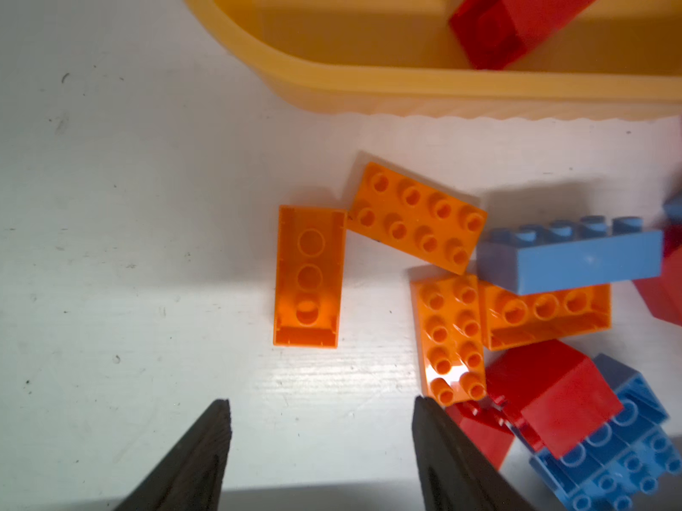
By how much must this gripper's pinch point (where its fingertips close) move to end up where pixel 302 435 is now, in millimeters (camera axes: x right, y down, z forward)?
(-16, 46, 68)

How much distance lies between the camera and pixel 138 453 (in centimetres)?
15.5

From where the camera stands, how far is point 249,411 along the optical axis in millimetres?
157

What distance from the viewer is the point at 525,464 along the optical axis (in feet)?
0.588

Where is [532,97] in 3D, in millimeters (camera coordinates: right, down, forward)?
(53, -41, 82)

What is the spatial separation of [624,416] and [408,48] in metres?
0.203

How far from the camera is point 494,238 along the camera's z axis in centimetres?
14.5

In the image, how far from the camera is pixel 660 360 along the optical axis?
0.580 ft

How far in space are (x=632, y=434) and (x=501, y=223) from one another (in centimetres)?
12.0

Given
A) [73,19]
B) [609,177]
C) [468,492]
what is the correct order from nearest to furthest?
[468,492] < [73,19] < [609,177]

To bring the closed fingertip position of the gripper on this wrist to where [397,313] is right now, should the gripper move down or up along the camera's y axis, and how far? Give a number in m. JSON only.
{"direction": "up", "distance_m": 0.021}

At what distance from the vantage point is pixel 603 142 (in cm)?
15.3

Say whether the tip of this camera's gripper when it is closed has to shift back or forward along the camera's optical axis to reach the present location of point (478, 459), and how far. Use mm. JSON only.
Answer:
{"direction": "back", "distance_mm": 25}

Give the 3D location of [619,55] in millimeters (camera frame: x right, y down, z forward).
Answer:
(132, -90, 144)

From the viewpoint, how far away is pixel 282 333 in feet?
0.458

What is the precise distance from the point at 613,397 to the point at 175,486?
0.180 m

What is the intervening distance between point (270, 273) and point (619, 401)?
0.174 m

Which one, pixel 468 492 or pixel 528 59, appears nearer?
pixel 468 492

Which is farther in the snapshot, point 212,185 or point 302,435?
point 302,435

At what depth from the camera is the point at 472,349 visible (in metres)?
0.149

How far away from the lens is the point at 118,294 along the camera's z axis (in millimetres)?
141

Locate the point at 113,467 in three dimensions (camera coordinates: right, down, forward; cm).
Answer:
(-12.8, 11.1, 15.5)

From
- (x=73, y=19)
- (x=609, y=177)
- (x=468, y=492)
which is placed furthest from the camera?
(x=609, y=177)

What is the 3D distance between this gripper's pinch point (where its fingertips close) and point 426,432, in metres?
0.032

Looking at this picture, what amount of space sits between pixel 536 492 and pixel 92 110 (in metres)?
0.312

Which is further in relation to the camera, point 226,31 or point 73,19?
point 73,19

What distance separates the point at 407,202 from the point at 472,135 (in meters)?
0.049
